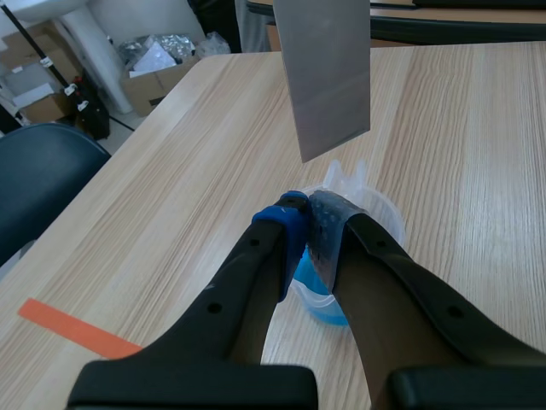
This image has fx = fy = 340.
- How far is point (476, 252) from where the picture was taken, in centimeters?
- It's roughly 28.7 cm from the lens.
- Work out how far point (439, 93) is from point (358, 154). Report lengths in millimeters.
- About 148 mm.
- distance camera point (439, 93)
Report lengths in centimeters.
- I'd estimate 43.1 cm.
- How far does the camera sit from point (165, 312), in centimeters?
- The camera is 31.4 cm from point (165, 312).
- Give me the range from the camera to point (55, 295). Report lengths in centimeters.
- Close to 35.6 cm.
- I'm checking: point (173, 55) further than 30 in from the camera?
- yes
